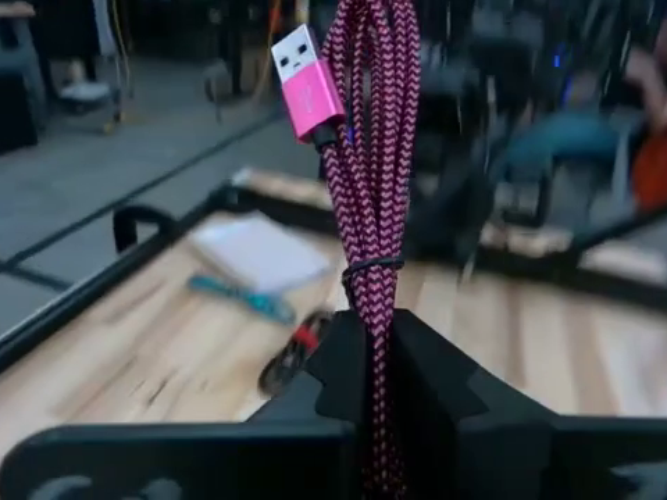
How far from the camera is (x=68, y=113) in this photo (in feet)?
12.378

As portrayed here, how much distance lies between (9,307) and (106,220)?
760 mm

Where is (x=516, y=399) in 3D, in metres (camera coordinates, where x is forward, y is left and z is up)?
(0.064, -0.026, -0.021)

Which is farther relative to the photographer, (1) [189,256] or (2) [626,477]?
(1) [189,256]

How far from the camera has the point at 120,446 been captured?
3.5cm

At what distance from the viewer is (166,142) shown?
3.452 m

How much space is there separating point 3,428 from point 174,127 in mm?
3778

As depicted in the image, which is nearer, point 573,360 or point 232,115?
point 573,360

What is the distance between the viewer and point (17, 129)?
9.788ft

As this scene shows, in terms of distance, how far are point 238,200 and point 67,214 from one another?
2.048 meters

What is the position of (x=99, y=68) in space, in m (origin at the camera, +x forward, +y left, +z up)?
(4.597, 2.413, 1.866)

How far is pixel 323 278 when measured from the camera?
620 millimetres

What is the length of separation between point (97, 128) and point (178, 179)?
4.057 ft

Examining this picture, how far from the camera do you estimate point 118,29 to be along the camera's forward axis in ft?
15.588

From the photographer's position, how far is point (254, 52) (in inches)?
185.21

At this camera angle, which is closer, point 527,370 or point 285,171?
point 527,370

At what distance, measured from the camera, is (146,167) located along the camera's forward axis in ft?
9.910

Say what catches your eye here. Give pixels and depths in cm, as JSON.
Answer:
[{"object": "table", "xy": [507, 327], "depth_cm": 56.6}, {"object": "pink USB plug", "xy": [306, 86], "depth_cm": 10.8}]
